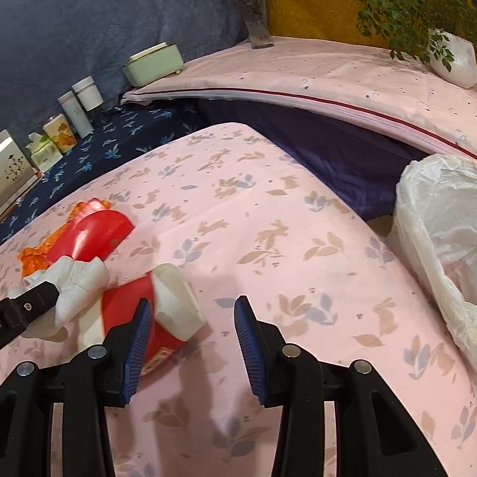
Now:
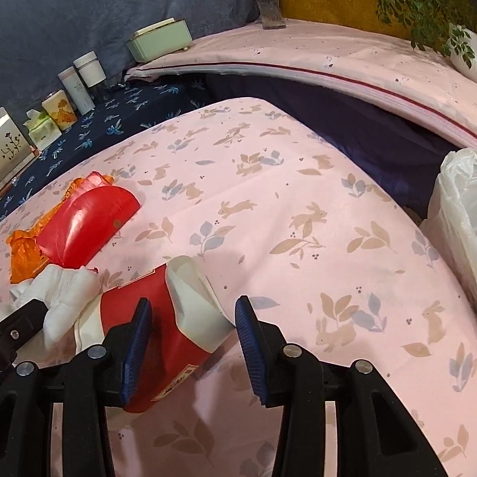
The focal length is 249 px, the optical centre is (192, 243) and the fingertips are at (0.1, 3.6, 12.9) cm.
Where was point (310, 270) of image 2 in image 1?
[270, 276]
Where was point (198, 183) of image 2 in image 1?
[182, 206]
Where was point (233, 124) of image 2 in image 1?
[215, 150]
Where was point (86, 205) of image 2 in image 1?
[88, 227]
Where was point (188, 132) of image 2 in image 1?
[176, 159]
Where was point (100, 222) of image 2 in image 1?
[100, 241]
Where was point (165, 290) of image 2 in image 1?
[149, 292]
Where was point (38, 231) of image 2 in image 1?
[46, 249]
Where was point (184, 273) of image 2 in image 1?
[167, 279]
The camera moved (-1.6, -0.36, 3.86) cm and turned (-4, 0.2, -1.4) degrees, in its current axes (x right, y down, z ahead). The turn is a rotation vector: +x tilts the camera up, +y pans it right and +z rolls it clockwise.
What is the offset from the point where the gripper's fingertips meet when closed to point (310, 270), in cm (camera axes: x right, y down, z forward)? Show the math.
In image 1: (270, 276)
Lens distortion: too large to triangulate
Depth ≈ 14.0 cm
Right of the camera ≈ 7.2 cm
Down from the camera ≈ 1.6 cm
From the fingertips = (right, down, depth) - fingertips = (7.2, 1.6, 14.0) - (0.1, 3.6, 12.9) = (7.1, -2.0, 1.1) cm
Between the fingers? no
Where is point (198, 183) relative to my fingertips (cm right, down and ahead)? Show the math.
In image 1: (182, 206)
Lens distortion: small
Without the rotation = (182, 206) rotated by (4, -0.2, 1.4) degrees = (182, 188)
Disparity in x = 182 - 198 = -16 px
Pixels from centre = 182 - 192 = -10 px
Depth = (focal length · move right - pixels from centre · move ahead) / disparity = (249 · (-1.6) - (-10) · 3.86) / (-16) = (-398.4 - (-38.6)) / (-16) = -359.8 / (-16) = 22.5 cm
Right of the camera ≈ 0.5 cm
Down from the camera ≈ -5.6 cm
From the fingertips = (right, down, depth) - fingertips = (0.5, -5.6, 22.5) - (0.1, 3.6, 12.9) = (0.4, -9.2, 9.6) cm
Between the fingers? no
